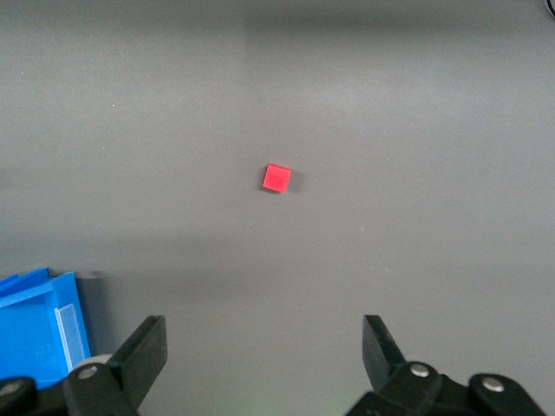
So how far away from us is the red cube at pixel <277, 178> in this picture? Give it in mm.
540
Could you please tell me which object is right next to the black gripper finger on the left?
The blue container
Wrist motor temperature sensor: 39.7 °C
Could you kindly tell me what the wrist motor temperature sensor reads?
39.7 °C
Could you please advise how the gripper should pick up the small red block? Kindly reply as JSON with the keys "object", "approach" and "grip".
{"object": "small red block", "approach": "from above, with the jaws lined up with two opposite sides", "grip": "gentle but firm"}
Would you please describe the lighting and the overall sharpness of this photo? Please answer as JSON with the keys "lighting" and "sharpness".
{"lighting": "soft and fairly even, with faint shadows", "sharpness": "mostly clear"}
